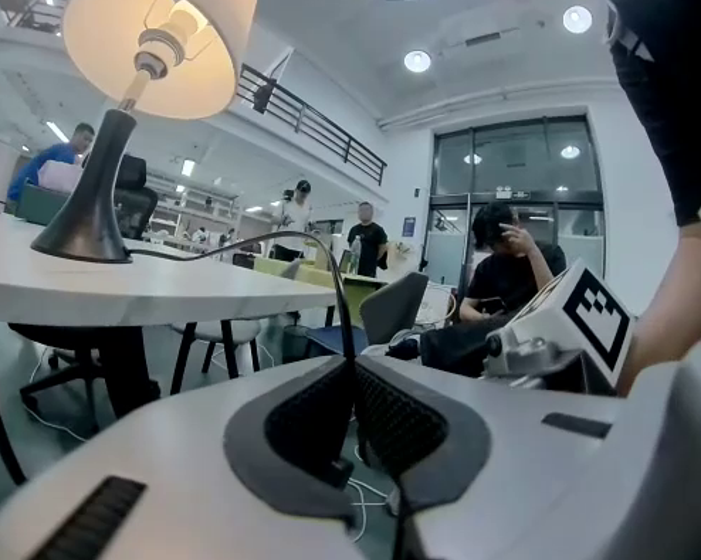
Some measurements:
(1) How far does the surface at (183, 180) sit from the surface at (192, 353) (cm)?
Solution: 281 cm
(2) Report the depth difference of the surface at (183, 180) with respect to the surface at (192, 353). Report lengths in cm.
Solution: 128 cm
(3) distance from camera to the surface at (399, 155) (cm)?
Solution: 474 cm
(4) the surface at (222, 240) further than 380 cm from cam
Solution: No
(5) Can you measure the surface at (173, 153) to the surface at (444, 281) (cm)?
Solution: 605 cm
(6) How far from the camera would you say the surface at (521, 142) is (cm)?
Solution: 318 cm
